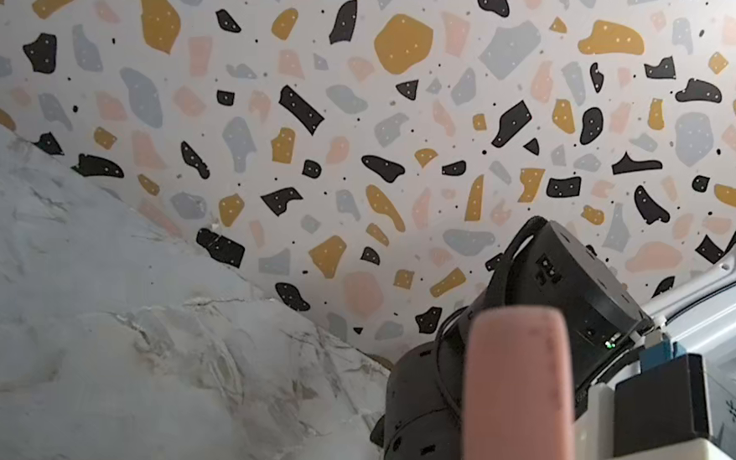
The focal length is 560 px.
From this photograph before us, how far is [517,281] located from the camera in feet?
0.756

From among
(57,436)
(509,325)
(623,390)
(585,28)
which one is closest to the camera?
(509,325)

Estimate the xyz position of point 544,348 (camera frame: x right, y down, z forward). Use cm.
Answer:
(2.5, 1.6, 7.5)

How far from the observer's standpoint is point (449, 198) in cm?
70.3

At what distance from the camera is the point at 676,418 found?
0.401 feet

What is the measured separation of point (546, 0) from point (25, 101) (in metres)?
0.576

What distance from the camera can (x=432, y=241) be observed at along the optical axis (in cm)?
72.3

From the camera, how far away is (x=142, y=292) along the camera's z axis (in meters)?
0.597

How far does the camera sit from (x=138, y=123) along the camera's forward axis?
72.9 cm

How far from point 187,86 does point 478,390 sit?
0.684m

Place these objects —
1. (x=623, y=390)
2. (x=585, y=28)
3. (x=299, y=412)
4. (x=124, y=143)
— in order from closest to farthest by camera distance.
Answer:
1. (x=623, y=390)
2. (x=299, y=412)
3. (x=585, y=28)
4. (x=124, y=143)

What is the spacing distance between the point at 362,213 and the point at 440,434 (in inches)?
20.45

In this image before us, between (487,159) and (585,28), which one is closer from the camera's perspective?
(585,28)

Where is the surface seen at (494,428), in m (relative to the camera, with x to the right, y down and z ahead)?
(0.017, 0.025, 0.072)

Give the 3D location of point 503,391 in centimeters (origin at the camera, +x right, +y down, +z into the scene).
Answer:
(1.9, 2.1, 7.4)

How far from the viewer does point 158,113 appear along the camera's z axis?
722 millimetres

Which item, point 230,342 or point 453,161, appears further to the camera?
point 453,161

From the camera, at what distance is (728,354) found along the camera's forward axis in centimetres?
31.8

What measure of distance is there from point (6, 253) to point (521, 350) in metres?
0.563

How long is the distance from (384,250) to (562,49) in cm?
31.6

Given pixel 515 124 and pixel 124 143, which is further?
pixel 124 143

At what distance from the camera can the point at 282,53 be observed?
2.236 feet

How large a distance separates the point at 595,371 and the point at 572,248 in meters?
0.048
